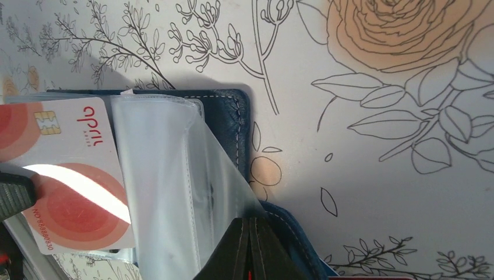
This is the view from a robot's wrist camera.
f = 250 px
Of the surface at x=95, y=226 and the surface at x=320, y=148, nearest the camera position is the surface at x=320, y=148.
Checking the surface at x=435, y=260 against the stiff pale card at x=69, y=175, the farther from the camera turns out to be the stiff pale card at x=69, y=175.
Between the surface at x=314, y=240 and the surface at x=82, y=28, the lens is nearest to the surface at x=314, y=240.
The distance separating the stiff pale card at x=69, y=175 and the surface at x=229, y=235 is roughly 0.10m.
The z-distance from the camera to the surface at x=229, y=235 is 0.08m.
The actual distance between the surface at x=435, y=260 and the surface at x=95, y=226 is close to 0.15m.
